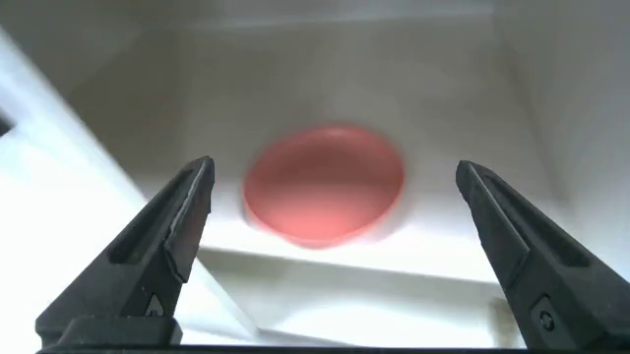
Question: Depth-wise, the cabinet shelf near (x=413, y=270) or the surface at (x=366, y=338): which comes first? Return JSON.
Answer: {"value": "cabinet shelf near (x=413, y=270)"}

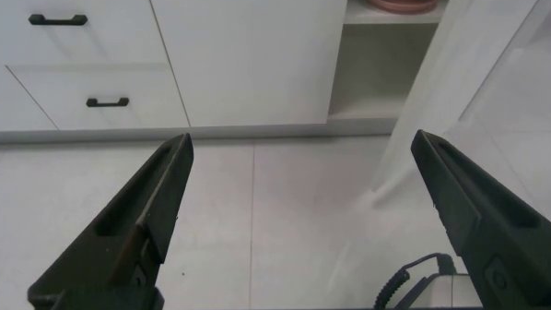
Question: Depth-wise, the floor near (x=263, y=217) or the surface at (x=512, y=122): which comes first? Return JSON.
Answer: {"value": "floor near (x=263, y=217)"}

